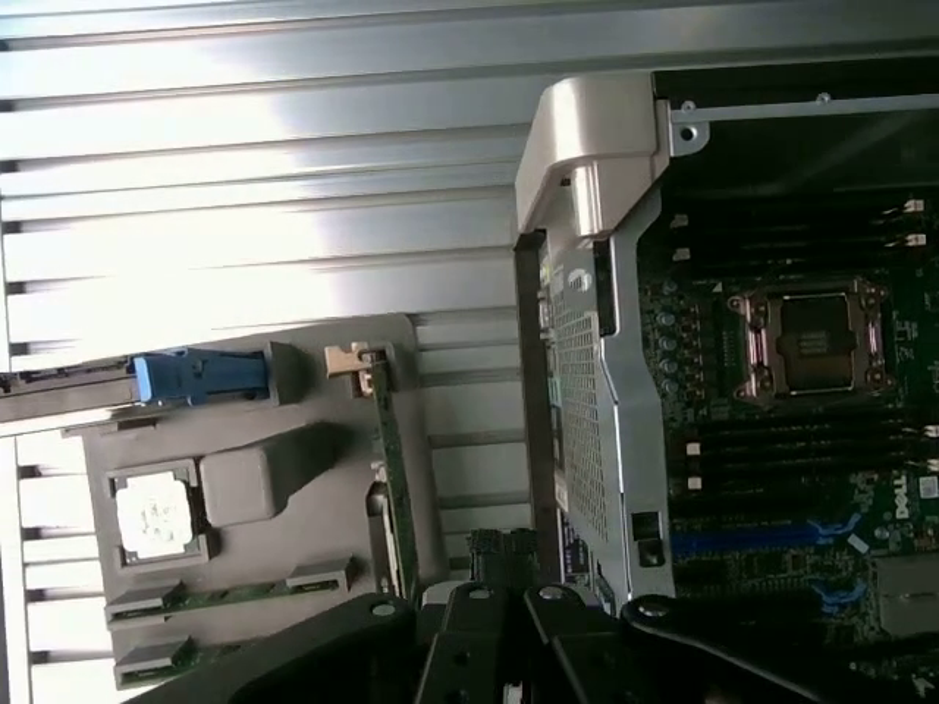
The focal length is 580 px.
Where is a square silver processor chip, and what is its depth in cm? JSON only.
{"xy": [154, 514], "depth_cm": 34.6}
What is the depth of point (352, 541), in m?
0.359
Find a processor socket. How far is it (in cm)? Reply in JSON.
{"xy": [813, 333], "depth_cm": 35.4}
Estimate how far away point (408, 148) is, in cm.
37.5
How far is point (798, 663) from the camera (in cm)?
8.1
